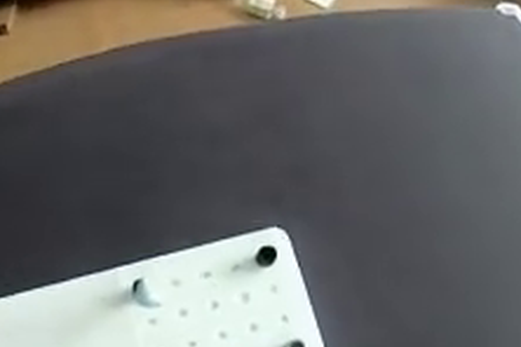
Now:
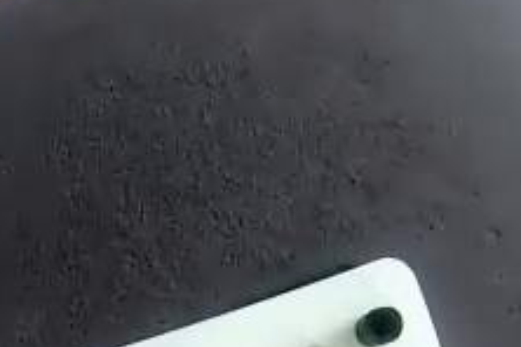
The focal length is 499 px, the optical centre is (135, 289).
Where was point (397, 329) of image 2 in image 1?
[274, 257]
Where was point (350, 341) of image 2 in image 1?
[253, 264]
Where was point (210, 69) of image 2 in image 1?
[194, 129]
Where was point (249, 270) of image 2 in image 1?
[206, 231]
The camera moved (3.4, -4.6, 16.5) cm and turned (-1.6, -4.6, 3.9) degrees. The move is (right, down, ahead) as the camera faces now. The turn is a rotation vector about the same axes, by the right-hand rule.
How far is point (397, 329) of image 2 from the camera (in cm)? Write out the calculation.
Same point in image 1: (274, 257)
Lens distortion: too large to triangulate
Estimated depth ≈ 12.7 cm
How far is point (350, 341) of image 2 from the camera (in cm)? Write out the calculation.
Same point in image 1: (253, 264)
Lens distortion: too large to triangulate
Estimated depth ≈ 14.0 cm
